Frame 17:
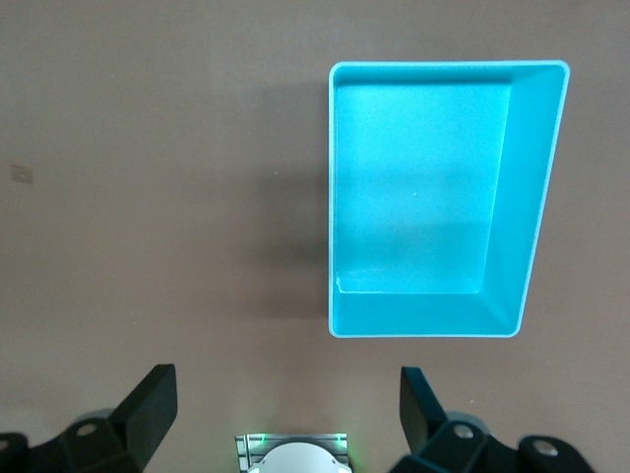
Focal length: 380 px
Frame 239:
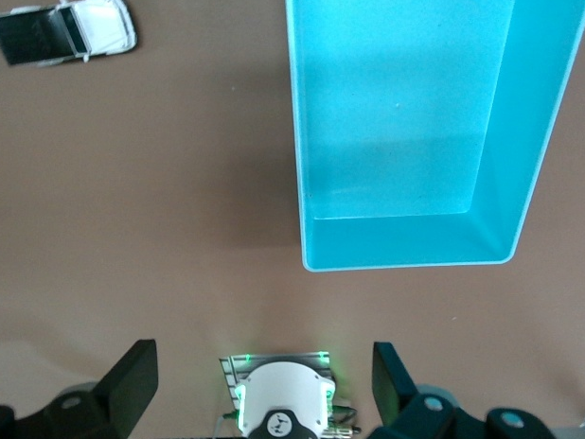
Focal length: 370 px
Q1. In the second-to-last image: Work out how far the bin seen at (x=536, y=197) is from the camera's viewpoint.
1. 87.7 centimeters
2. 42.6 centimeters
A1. 2

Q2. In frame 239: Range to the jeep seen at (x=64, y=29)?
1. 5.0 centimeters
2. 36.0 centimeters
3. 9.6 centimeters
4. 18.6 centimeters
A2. 2

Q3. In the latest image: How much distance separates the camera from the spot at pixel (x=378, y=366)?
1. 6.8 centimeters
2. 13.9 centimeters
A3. 2

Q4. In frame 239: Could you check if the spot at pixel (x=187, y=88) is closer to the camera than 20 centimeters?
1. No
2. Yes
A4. 1

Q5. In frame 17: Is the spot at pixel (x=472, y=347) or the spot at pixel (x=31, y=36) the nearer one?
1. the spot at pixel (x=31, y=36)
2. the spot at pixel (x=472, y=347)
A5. 1

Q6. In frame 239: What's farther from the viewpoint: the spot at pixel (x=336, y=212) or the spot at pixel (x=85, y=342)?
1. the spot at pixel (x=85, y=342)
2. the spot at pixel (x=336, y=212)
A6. 1

